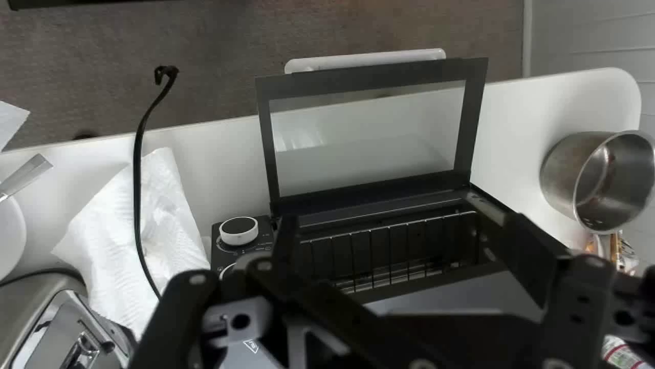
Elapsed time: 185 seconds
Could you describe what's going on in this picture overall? A black toaster oven with its glass door open sits on a white counter, seen from above past dark gripper parts. A metal pot lies tipped on its side to the right, and a white paper towel and a black cable are on the left. A shiny metal appliance is partly visible in the lower left corner.
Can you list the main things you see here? Toaster oven, metal pot, paper towel, black cable, shiny metal appliance, white counter
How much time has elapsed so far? 185 seconds have elapsed.
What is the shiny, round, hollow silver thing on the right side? It's a metal pot.
depth of the metal pot at (596, 173)
Reply in plain English. The metal pot at (596, 173) lies at roughly 607 mm from the camera.
